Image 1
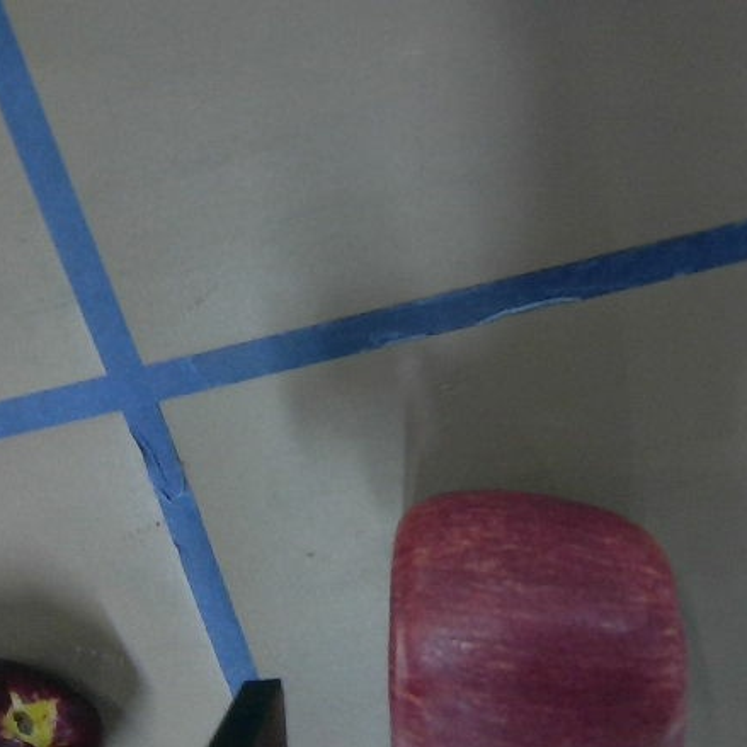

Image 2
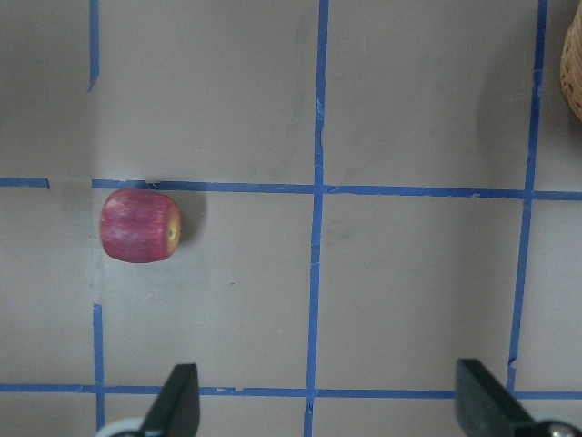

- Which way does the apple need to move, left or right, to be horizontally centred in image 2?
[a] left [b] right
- [b]
